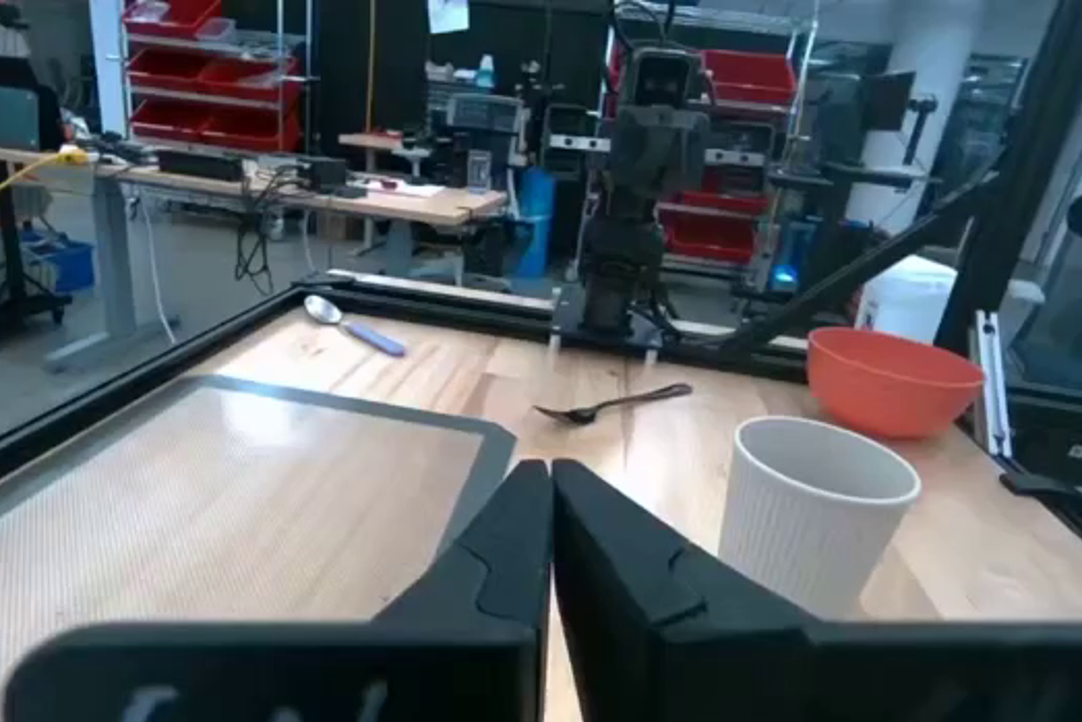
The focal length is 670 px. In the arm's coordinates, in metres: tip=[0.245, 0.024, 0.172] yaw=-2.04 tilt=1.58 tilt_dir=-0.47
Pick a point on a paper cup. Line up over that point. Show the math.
Paper cup: pixel (824, 505)
Spot straight below the gripper: below the image
Error right in the image: about 0.147 m
Error up in the image: about 0.163 m
Image right, in the arm's axes = (cos(yaw), sin(yaw)) = (cos(-2.04), sin(-2.04)) = (-0.452, -0.892)
Image up, in the arm's axes = (-sin(yaw), cos(yaw)) = (0.892, -0.452)
Move = error right * image right + error up * image up = 0.147 * (-0.452, -0.892) + 0.163 * (0.892, -0.452) = (0.079, -0.205) m
Target = tip + move = (0.245, 0.024) + (0.079, -0.205) = (0.324, -0.181) m
Distance to move = sqrt(0.079^2 + (-0.205)^2) = 0.220 m
Lined up before the move (within 0.02 m)? 0.220 >= 0.02, so no
